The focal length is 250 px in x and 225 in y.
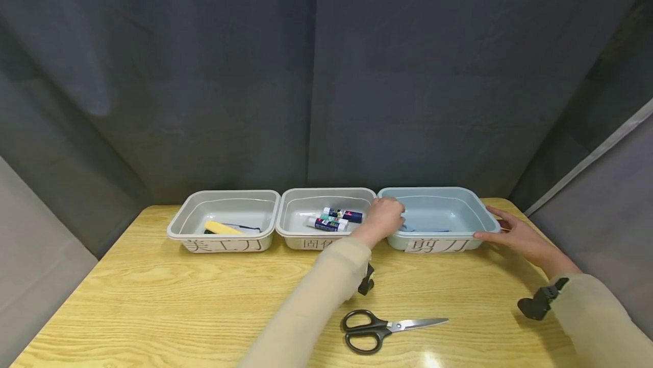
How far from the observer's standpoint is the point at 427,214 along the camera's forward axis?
1.980 feet

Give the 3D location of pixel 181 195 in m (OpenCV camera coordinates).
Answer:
(-0.364, 0.038, 0.667)

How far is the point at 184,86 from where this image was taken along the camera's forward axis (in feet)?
1.374

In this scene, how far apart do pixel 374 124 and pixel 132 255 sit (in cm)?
61.8

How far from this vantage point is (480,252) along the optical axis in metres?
0.527

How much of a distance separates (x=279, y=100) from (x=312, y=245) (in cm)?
32.3

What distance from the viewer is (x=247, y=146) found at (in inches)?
21.30

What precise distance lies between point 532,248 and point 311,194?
0.437 metres

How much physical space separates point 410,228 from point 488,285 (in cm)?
18.1

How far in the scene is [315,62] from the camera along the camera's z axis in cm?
40.5

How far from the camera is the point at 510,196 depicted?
654 millimetres

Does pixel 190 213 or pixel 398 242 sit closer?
pixel 398 242

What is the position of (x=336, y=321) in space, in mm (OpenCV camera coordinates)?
(31, 261, 424)

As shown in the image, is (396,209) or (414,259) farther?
(414,259)

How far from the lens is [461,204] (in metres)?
0.611

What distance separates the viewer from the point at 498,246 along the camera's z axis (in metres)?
0.532

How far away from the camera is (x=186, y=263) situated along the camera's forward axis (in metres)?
0.542

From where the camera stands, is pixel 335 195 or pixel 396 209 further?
pixel 335 195

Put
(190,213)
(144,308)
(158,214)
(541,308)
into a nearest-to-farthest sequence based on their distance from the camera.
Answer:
1. (541,308)
2. (144,308)
3. (190,213)
4. (158,214)

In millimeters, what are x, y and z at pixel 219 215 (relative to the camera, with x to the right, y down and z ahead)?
(-249, 91, 633)

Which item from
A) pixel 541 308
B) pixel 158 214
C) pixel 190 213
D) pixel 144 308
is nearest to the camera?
pixel 541 308

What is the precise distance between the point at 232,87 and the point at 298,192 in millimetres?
294

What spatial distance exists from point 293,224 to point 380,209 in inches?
9.63
